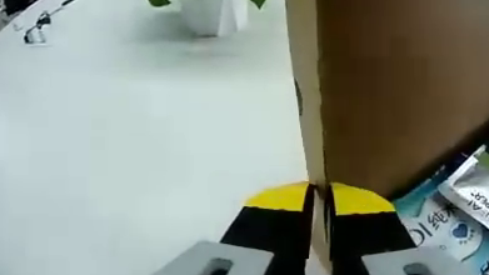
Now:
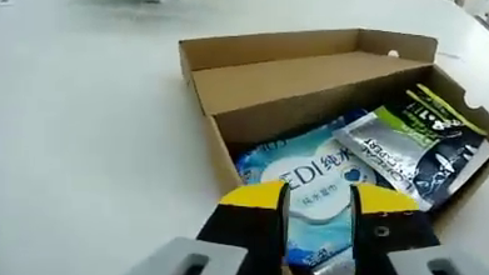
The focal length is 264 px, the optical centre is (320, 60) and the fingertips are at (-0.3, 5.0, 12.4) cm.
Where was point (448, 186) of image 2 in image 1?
out of view
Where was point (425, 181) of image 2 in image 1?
out of view
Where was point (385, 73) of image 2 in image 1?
[480, 107]
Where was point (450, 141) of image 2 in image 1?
out of view
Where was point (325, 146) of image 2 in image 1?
[431, 203]
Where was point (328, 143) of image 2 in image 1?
[433, 199]
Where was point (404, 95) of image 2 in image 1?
out of view
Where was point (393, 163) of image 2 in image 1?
out of view
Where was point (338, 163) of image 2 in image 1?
[445, 220]
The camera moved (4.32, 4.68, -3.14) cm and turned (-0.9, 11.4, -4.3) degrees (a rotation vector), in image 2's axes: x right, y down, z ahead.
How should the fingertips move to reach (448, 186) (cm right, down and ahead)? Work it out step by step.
In image 1: out of view, so can't triangulate
Estimated depth: about 20.2 cm
Right of the camera: about 11.7 cm
Down from the camera: about 11.6 cm
From the fingertips = (right, down, depth) - fingertips = (11.7, 11.6, 20.2) - (-0.3, 5.0, 12.4) = (12.0, 6.6, 7.8) cm
Between the fingers? no
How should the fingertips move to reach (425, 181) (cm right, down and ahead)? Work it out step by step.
In image 1: out of view, so can't triangulate
Estimated depth: about 20.3 cm
Right of the camera: about 9.3 cm
Down from the camera: about 10.7 cm
From the fingertips = (right, down, depth) - fingertips = (9.3, 10.7, 20.3) - (-0.3, 5.0, 12.4) = (9.6, 5.7, 7.9) cm
Between the fingers? no
